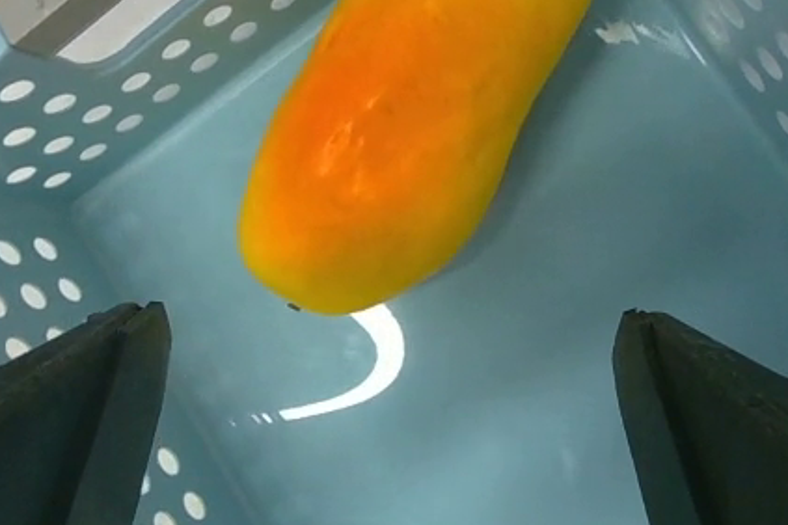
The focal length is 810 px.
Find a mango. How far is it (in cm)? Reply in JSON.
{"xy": [459, 13], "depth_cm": 18.4}
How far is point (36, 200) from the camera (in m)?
0.247
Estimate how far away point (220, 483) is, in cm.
24.9
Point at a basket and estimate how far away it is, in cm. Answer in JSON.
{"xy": [392, 522], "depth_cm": 24.4}
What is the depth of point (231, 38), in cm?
23.0
